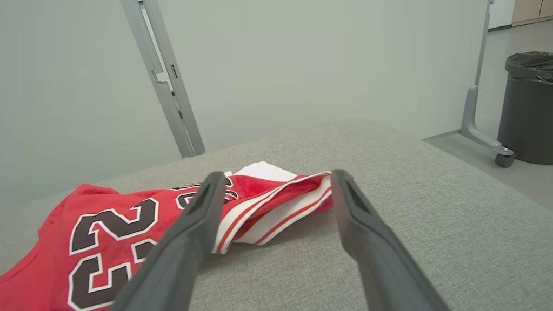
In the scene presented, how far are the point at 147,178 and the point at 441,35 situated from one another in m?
0.96

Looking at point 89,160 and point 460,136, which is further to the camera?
point 460,136

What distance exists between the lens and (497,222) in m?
0.26

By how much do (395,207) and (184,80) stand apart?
62.8 cm

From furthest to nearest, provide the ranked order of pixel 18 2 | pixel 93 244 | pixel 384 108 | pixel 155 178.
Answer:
pixel 384 108, pixel 18 2, pixel 155 178, pixel 93 244

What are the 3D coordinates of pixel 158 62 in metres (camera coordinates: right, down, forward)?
(-0.307, -0.243, 0.679)

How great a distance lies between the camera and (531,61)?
85.4 cm

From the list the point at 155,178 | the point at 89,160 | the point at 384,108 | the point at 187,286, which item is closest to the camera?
the point at 187,286

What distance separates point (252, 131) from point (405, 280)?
0.78m

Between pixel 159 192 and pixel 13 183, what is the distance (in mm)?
756

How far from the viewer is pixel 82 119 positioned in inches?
26.73

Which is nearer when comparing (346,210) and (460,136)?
(346,210)

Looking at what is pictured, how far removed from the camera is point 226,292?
230mm

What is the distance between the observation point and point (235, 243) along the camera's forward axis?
0.28 metres

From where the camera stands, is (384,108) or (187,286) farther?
(384,108)

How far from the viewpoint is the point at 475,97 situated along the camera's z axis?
968mm

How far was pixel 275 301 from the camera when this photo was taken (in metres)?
0.22

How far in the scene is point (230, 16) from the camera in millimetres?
682

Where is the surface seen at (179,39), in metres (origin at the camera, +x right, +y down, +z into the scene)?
(-0.249, -0.300, 0.673)

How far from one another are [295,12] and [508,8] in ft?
11.29

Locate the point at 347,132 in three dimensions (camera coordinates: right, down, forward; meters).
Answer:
(0.130, -0.043, 0.494)

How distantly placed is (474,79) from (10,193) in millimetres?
1538

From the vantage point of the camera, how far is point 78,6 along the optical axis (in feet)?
1.90
